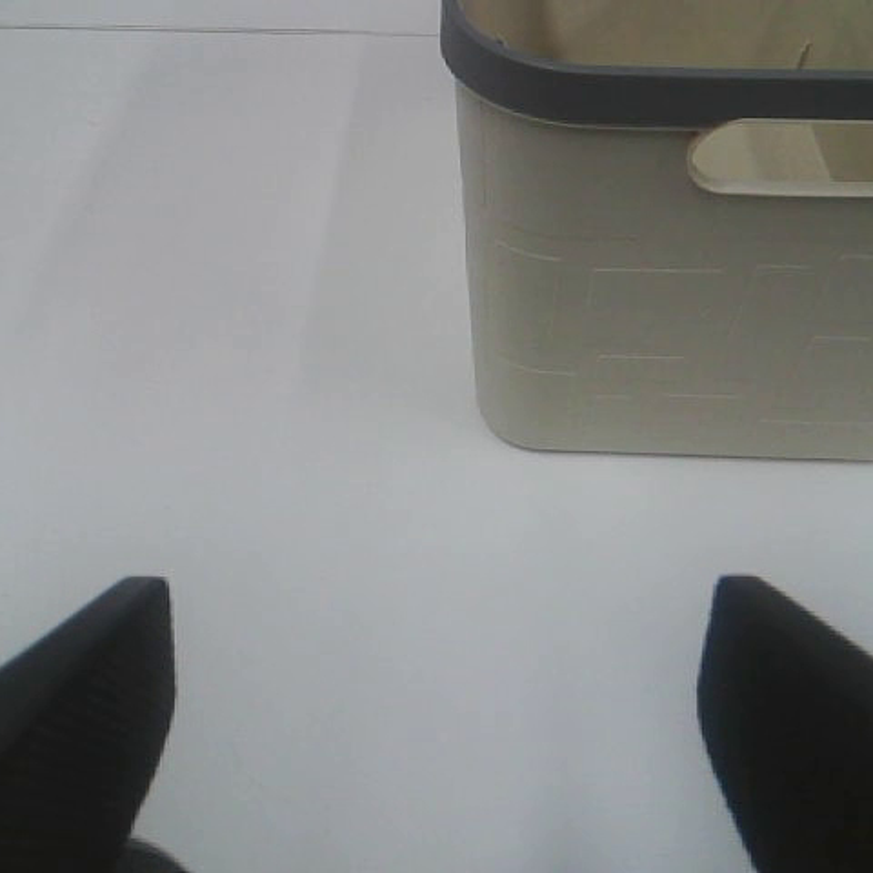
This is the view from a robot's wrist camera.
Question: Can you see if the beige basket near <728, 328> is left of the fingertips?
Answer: no

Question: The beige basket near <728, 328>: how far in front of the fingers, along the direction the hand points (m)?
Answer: The beige basket near <728, 328>: 0.237 meters.

